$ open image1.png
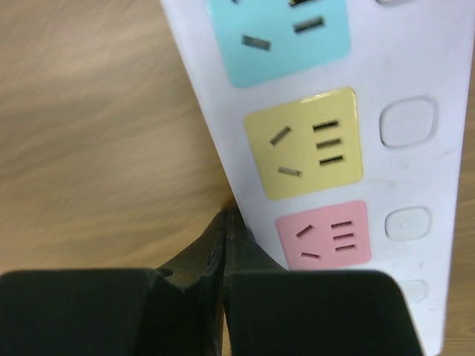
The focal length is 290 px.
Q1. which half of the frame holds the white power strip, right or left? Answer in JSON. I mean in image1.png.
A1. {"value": "right"}

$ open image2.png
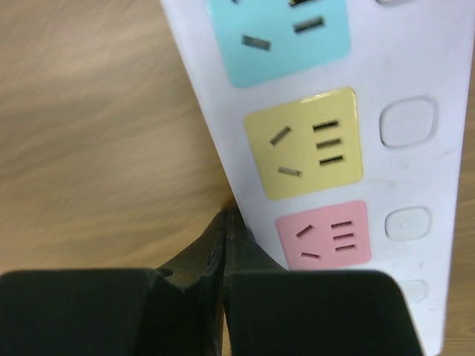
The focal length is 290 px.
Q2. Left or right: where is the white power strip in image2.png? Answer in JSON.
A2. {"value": "right"}

